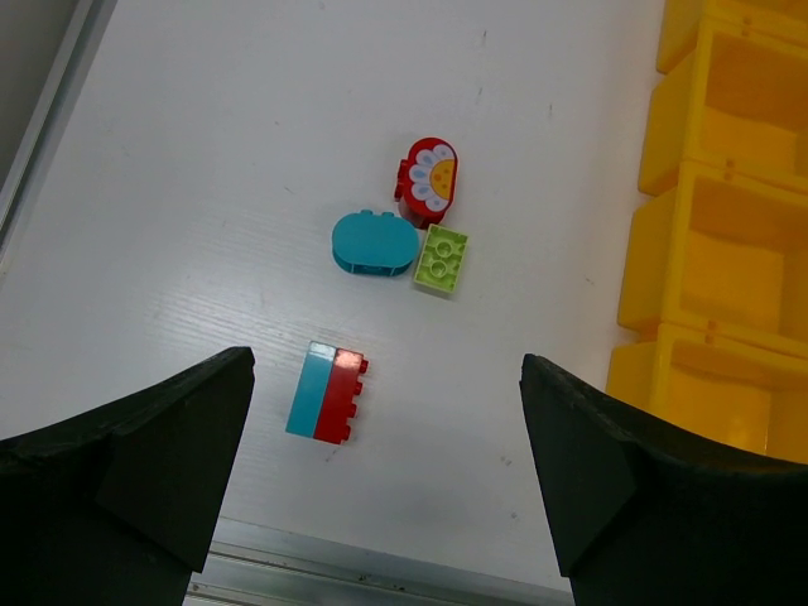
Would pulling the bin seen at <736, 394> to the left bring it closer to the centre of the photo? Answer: yes
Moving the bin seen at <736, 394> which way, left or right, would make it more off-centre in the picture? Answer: right
